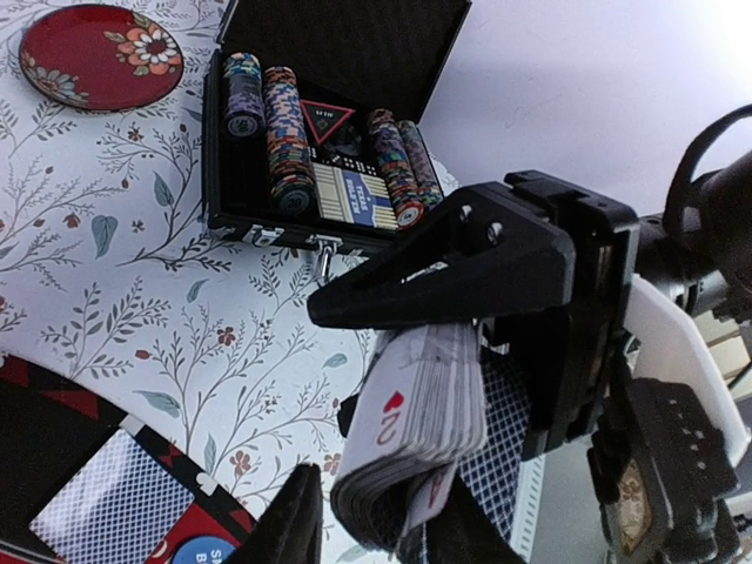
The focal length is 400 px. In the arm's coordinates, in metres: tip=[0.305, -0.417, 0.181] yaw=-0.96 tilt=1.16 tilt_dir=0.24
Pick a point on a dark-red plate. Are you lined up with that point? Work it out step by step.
Dark-red plate: pixel (92, 58)
Where the gripper would land if lowered vertically: (374, 479)
Gap right in the image ≈ -0.191 m
Gap up in the image ≈ 0.296 m
Image right, in the arm's axes = (cos(yaw), sin(yaw)) = (cos(-0.96), sin(-0.96)) = (0.574, -0.819)
Image up, in the arm's axes = (-sin(yaw), cos(yaw)) = (0.819, 0.574)
Move = gap right · image right + gap up · image up = -0.191 · (0.574, -0.819) + 0.296 · (0.819, 0.574) = (0.133, 0.326) m
New position = tip + move = (0.305, -0.417) + (0.133, 0.326) = (0.438, -0.091) m
Length of the move = √(0.133² + 0.326²) = 0.352 m
Lined up (within 0.02 m)? 0.352 ≥ 0.02, so no
